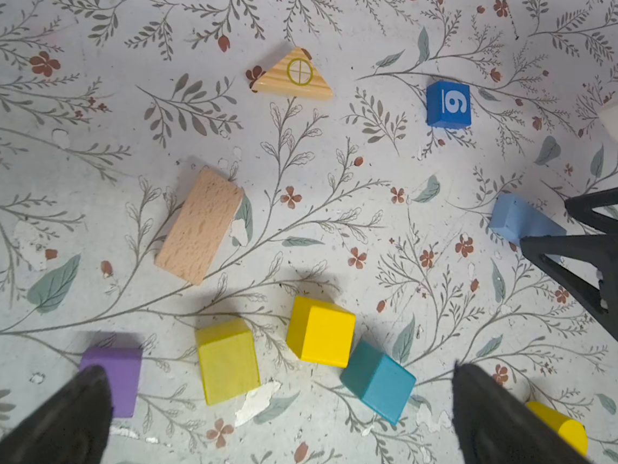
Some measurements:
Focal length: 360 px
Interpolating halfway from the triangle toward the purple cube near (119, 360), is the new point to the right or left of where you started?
Left.
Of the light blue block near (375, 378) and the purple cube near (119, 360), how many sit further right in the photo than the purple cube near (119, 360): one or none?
One.
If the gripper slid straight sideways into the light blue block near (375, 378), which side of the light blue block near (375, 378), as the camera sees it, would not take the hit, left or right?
Right.
